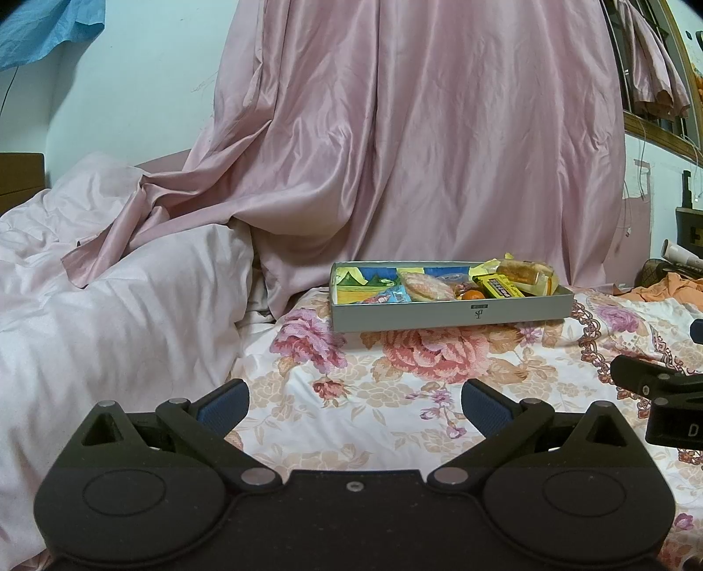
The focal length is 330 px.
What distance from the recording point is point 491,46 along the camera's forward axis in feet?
1.78

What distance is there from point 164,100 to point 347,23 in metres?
0.54

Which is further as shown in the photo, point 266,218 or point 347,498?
point 266,218

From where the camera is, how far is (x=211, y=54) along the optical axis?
25.43 inches

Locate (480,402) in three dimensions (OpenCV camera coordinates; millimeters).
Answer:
(49, 39, 117)

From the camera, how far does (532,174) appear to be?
2.165 feet

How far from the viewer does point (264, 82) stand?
50.6 centimetres

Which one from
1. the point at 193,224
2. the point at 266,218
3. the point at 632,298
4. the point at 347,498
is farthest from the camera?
the point at 632,298

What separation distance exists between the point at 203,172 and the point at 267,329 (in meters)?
0.29

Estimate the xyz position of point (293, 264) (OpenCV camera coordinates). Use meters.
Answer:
(-0.106, -0.066, 0.552)

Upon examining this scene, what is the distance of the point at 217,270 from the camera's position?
370mm

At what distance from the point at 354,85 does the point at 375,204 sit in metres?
0.28

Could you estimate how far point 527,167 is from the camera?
65.0 centimetres

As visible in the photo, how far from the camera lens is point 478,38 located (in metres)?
0.55

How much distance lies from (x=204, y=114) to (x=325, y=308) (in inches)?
25.99

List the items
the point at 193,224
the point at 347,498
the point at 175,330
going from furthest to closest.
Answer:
the point at 193,224
the point at 175,330
the point at 347,498

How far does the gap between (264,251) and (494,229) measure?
50.9 cm

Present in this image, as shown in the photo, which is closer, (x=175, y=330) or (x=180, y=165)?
(x=175, y=330)

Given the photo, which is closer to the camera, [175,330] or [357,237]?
[175,330]

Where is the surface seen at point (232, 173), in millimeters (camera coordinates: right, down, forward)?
(-234, -248, 563)

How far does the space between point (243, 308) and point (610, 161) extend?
3.011ft

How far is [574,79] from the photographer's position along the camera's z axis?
58.2 centimetres

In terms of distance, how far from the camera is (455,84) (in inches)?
24.49
